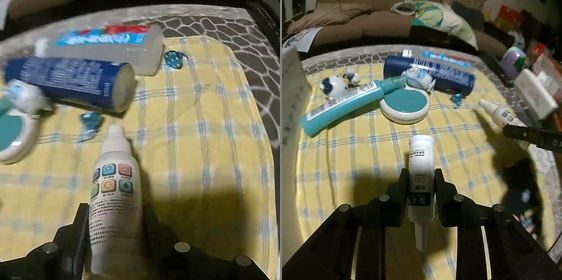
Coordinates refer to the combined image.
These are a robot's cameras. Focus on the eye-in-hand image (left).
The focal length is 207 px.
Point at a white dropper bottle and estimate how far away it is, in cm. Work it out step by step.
Position in the image: (116, 196)
Opposite edges: (89, 205), (142, 201)
Size in pixels = sqrt((142 - 89)**2 + (205 - 201)**2) = 53 px
Physical size ~ 2.8 cm
Distance = focal length * physical size / size in pixels = 207 * 2.8 / 53 = 10.9 cm
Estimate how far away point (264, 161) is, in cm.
14.6
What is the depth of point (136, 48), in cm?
19.0
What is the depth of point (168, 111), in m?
0.19
